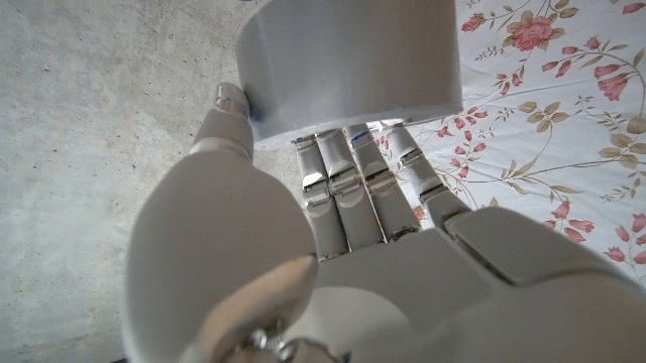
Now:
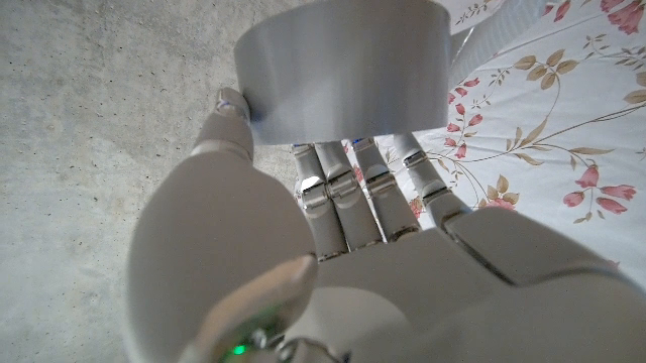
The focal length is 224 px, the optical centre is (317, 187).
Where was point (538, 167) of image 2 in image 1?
[524, 196]
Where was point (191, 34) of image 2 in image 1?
[233, 28]
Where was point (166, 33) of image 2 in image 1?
[211, 25]
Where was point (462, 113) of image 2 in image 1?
[469, 139]
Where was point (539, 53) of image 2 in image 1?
[540, 101]
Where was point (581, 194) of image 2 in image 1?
[554, 223]
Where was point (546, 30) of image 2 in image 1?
[548, 83]
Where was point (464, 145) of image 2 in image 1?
[467, 167]
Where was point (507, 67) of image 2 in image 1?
[512, 107]
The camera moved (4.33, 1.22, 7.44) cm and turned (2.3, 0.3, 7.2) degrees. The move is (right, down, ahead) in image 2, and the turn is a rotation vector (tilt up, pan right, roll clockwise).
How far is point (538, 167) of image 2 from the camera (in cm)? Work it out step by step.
Same point in image 1: (524, 196)
Lens distortion: small
Corrected for the turn = (524, 196) rotated by (-2.3, -0.3, -7.2) degrees = (522, 179)
Shift in x = 522 - 538 = -16 px
Pixels from centre = 522 - 317 = 205 px
Depth = (focal length * move right - pixels from centre * move ahead) / shift = (224 * 4.33 - 205 * 7.44) / (-16) = (969.92 - 1525.2) / (-16) = -555.28 / (-16) = 34.7 cm
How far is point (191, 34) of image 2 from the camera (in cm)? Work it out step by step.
Same point in image 1: (233, 28)
Lens distortion: small, but non-square pixels can throw off triangulation
Depth: about 66.8 cm
